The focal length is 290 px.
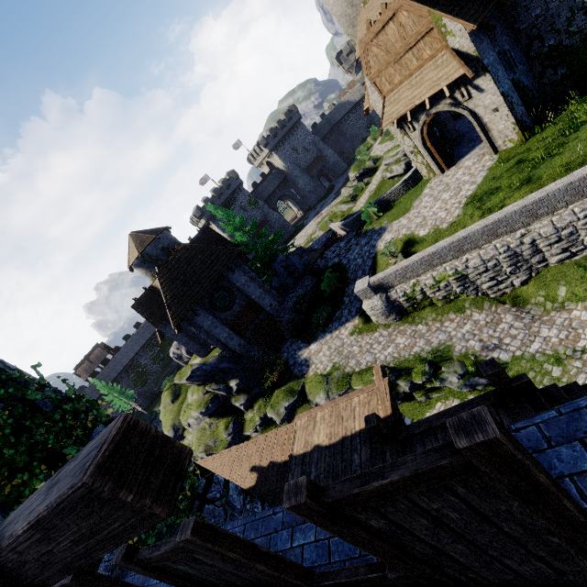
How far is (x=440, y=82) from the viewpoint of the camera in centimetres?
1441

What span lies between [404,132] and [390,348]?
44.4 ft

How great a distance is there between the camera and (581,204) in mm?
11477

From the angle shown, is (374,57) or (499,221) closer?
(499,221)

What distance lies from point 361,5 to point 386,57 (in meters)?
30.9

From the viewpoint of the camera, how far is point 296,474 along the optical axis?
935 cm

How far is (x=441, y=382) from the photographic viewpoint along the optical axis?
1377cm

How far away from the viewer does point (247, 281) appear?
21.8m

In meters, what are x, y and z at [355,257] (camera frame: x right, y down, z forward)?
(4.52, -2.65, 21.44)

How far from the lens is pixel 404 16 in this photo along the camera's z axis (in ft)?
45.1

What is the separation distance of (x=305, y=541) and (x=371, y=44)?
20659 mm

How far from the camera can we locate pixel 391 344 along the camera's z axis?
16609mm

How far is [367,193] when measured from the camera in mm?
33781

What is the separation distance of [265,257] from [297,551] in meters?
21.6

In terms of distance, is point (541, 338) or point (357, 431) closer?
point (357, 431)

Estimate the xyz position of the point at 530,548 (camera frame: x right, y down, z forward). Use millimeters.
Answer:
(1318, 1415, 1632)

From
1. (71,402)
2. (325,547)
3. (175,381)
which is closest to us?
(325,547)

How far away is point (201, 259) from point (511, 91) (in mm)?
19856

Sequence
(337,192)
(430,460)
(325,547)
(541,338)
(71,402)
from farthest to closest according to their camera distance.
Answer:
(337,192), (541,338), (71,402), (325,547), (430,460)

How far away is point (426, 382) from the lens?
14.3 metres

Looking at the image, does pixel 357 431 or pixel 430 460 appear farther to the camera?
pixel 357 431

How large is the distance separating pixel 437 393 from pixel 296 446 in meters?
7.81

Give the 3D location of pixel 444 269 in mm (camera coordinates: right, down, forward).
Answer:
(7655, -1233, 14891)
